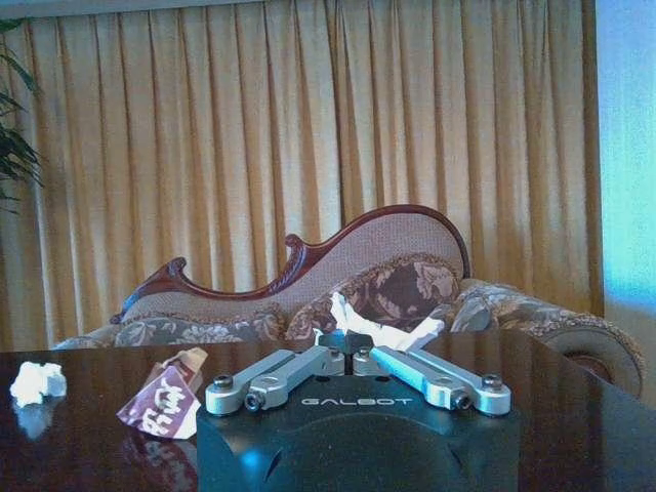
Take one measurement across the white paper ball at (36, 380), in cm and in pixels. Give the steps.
True size ≈ 5.4 cm
Edge pixels: (32, 362), (41, 403)
Apparent size = √((41 − 32)² + (403 − 362)²) = 42 px
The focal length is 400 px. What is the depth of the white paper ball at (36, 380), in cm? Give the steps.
Distance from the camera = focal length × true size / apparent size = 400 × 5.4 / 42 = 51.4 cm
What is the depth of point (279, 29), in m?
2.374
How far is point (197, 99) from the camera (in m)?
2.406
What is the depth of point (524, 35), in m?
2.370
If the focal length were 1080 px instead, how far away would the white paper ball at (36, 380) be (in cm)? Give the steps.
Distance from the camera = focal length × true size / apparent size = 1080 × 5.4 / 42 = 138.9 cm
